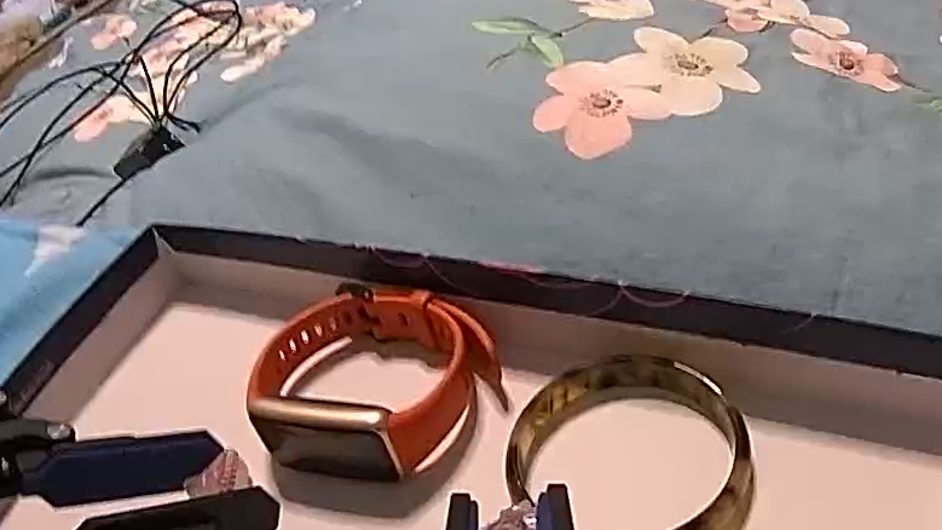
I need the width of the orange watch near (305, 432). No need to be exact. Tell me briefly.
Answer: Looks like 69 mm.
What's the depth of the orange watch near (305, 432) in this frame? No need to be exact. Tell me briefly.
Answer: Somewhere near 192 mm.
